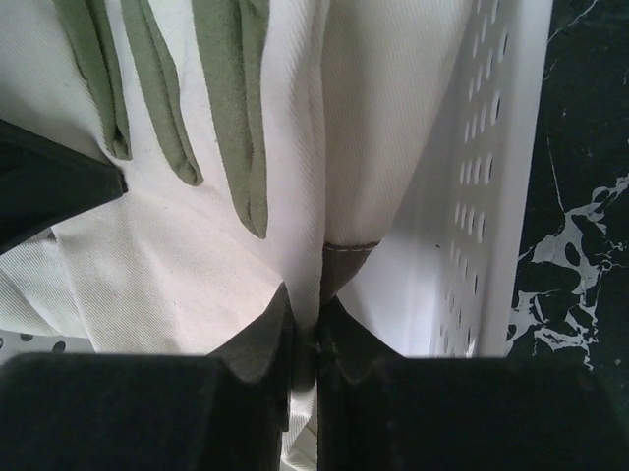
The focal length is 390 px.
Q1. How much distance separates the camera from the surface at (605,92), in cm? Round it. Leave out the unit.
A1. 15

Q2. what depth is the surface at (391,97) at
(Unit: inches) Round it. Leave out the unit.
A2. 3

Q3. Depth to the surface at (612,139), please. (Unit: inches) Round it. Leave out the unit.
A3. 6

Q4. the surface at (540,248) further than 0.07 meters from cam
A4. Yes.

